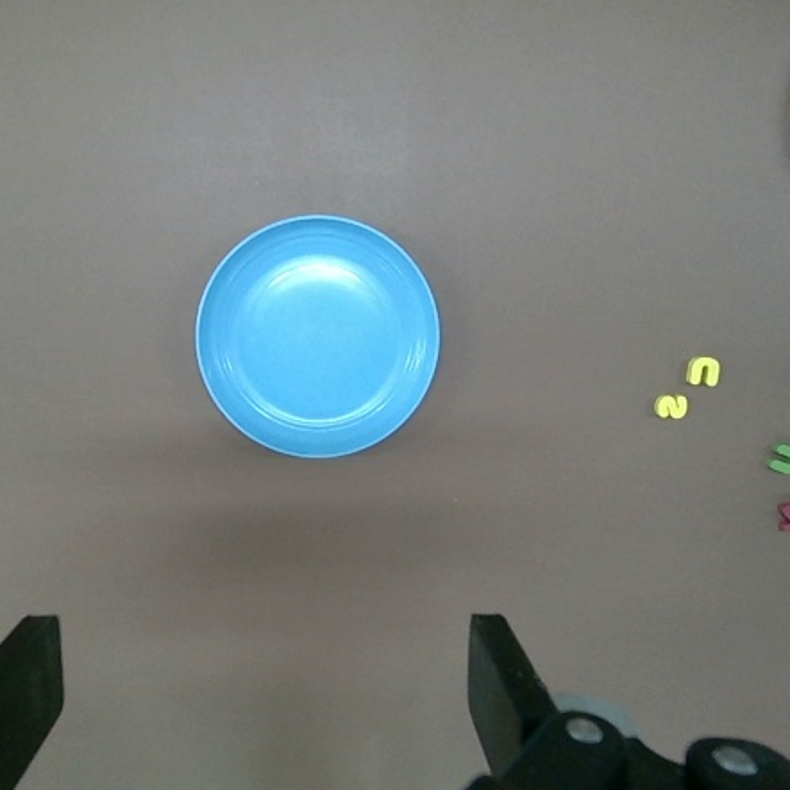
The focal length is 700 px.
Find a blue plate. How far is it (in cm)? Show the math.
Location: (319, 326)
Opposite edges: (232, 251), (403, 422)
Apparent size = sqrt((403 - 232)^2 + (422 - 251)^2) = 242 px
True size ≈ 19.7 cm
Depth = focal length * true size / apparent size = 700 * 19.7 / 242 = 57.0 cm
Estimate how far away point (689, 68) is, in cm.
55.5
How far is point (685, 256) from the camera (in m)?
0.575
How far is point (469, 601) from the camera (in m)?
0.616
